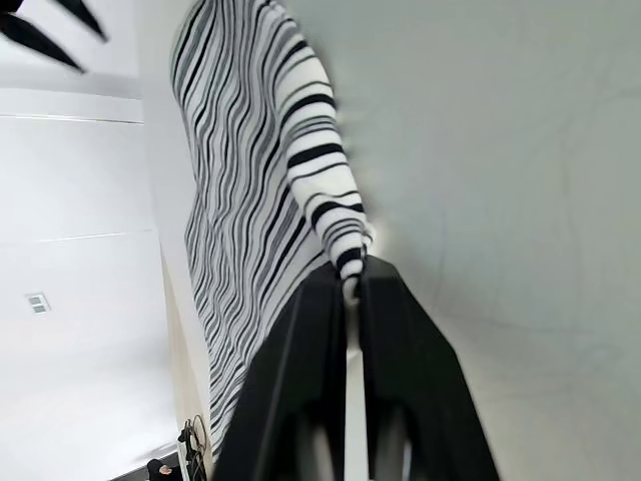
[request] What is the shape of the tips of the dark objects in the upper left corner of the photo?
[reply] The tips are narrow and pointed.
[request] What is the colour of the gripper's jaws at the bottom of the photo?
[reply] Black.
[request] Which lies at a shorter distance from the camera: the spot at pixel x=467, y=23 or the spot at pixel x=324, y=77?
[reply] Should be the spot at pixel x=467, y=23.
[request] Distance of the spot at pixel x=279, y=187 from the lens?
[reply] That's 12.6 centimetres.
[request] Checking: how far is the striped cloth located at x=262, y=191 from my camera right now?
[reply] About 13.9 centimetres.
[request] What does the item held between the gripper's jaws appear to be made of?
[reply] It appears to be made of soft woven or knitted fabric.
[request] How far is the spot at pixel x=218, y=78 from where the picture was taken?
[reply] Estimated at 16.0 centimetres.
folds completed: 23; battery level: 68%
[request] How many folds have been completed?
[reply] 23 folds
